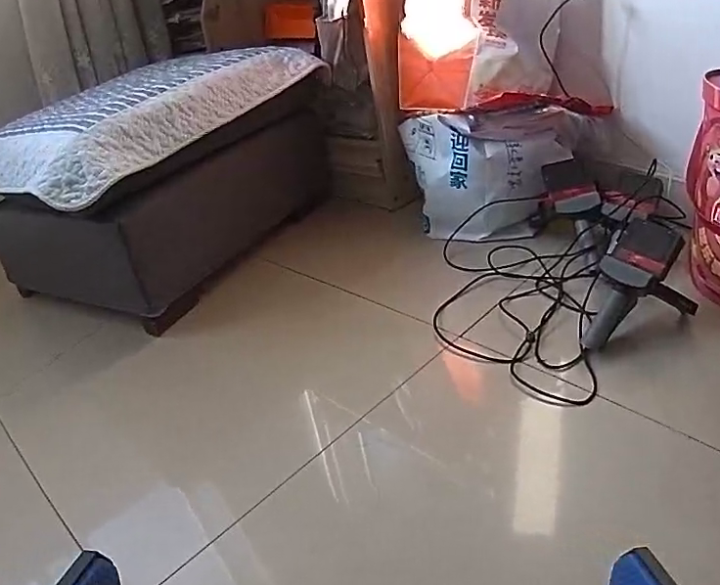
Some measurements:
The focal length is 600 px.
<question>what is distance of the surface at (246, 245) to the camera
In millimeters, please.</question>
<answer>That's 1125 mm.</answer>
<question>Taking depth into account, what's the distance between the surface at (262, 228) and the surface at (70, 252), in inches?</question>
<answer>That's roughly 14.5 in.</answer>
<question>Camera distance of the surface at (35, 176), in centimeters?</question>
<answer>82.8 cm or so.</answer>
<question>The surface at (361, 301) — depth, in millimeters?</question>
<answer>It's 974 mm away.</answer>
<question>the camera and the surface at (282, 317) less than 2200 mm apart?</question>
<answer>yep</answer>
